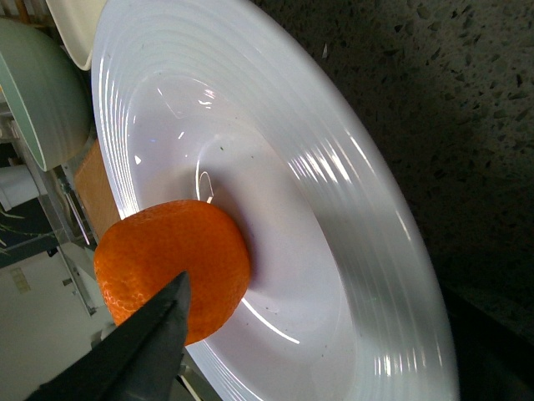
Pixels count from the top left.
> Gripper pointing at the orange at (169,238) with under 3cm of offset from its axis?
No
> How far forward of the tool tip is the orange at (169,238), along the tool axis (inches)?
1.6in
